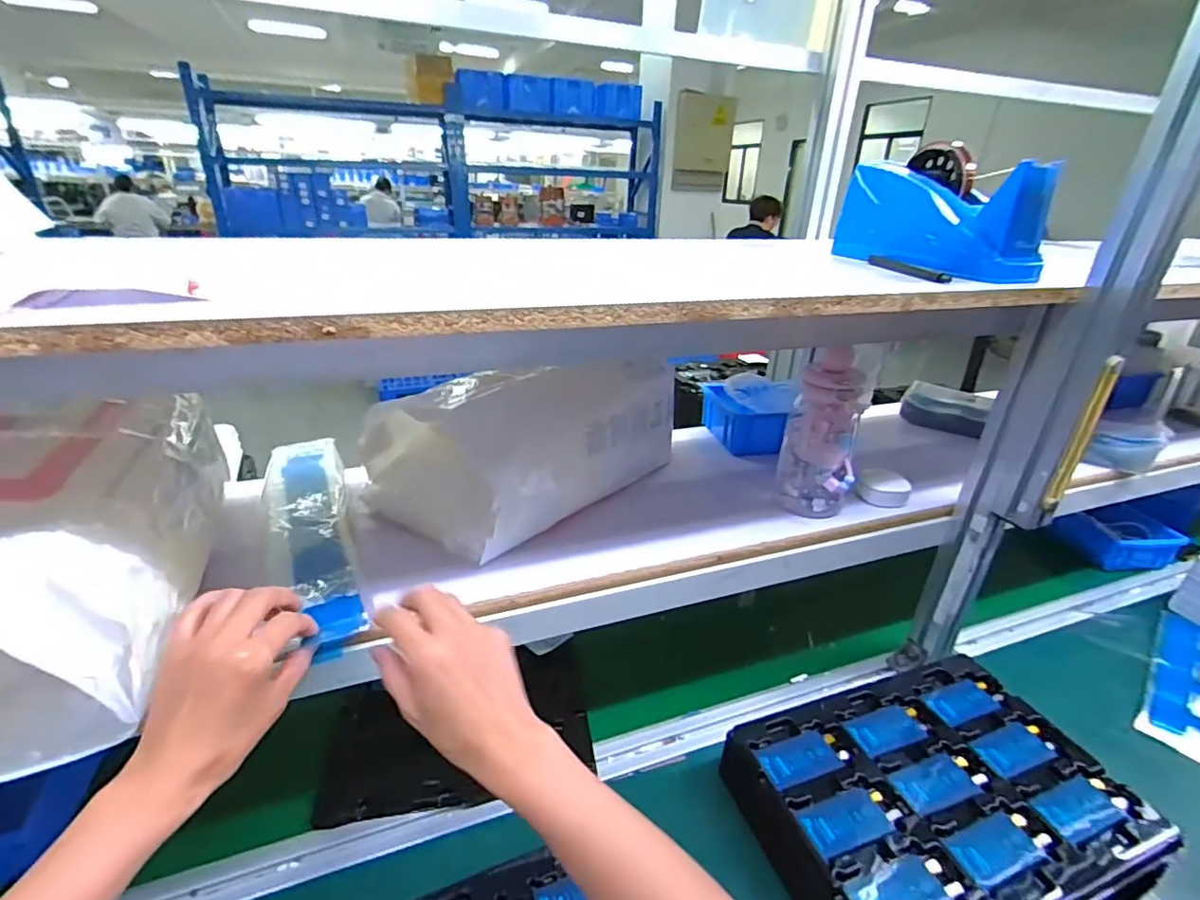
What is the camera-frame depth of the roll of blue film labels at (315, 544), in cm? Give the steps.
Edge pixels: (292, 443), (328, 648)
True size across the line of sight ~ 21.1 cm
Size in the image = sqrt((328 - 292)**2 + (648 - 443)**2) = 208 px
Focal length ~ 570 px
Distance from the camera = focal length * true size / size in the image = 570 * 21.1 / 208 = 57.8 cm
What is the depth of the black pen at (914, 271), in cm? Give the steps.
Edge pixels: (868, 259), (951, 281)
True size across the line of sight ~ 8.5 cm
Size in the image = sqrt((951 - 868)**2 + (281 - 259)**2) = 86 px
Distance from the camera = focal length * true size / size in the image = 570 * 8.5 / 86 = 56.3 cm
